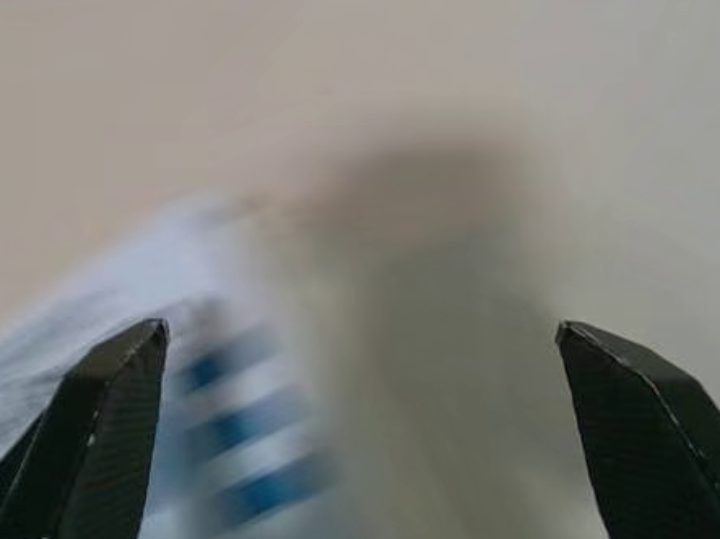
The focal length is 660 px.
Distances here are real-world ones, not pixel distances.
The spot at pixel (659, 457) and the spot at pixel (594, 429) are 2 cm apart.
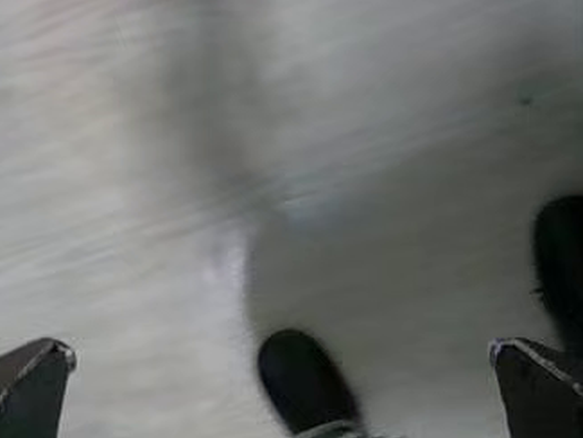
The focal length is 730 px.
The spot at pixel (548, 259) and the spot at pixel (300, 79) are 27 cm apart.
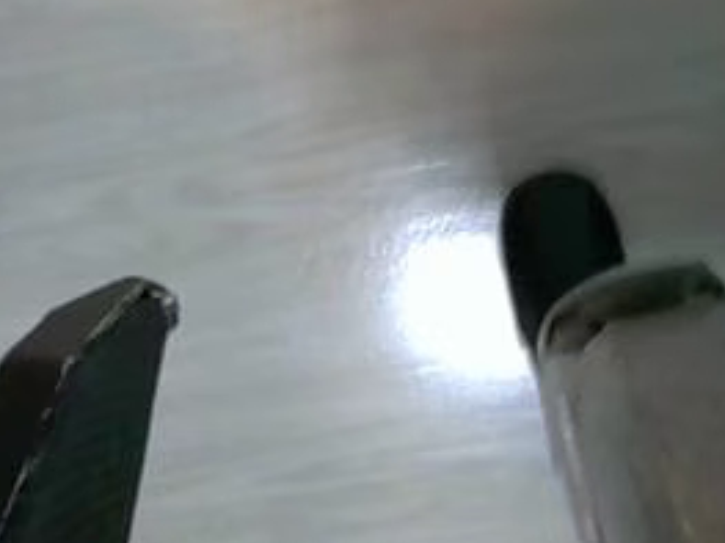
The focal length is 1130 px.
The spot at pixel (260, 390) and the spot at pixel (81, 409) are 61 cm apart.
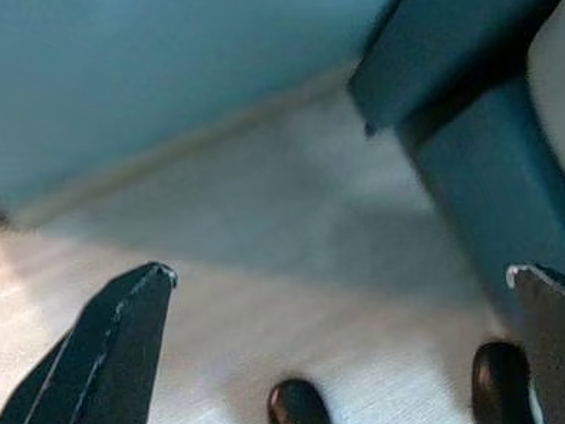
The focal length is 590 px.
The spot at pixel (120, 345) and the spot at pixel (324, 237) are 63 cm apart.
